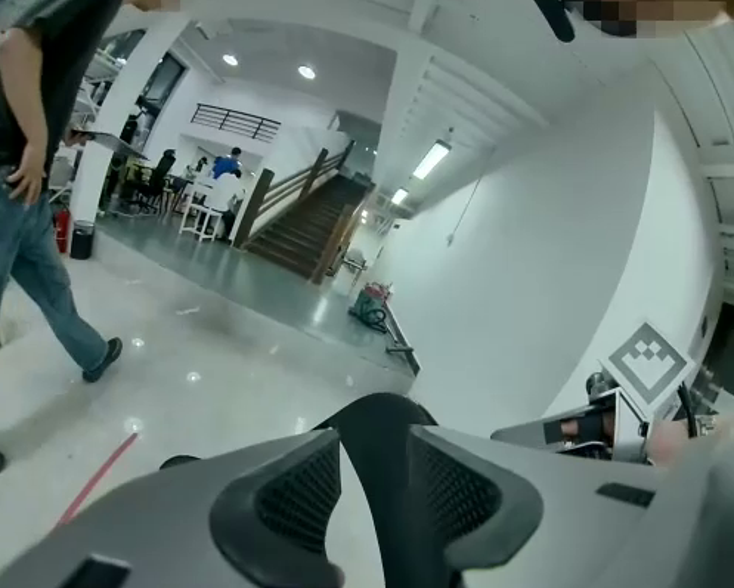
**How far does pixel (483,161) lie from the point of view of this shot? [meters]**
2.53

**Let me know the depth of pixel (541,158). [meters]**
1.36

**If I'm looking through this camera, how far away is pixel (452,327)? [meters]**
1.67

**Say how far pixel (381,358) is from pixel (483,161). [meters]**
2.75

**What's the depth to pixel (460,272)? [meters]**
1.95

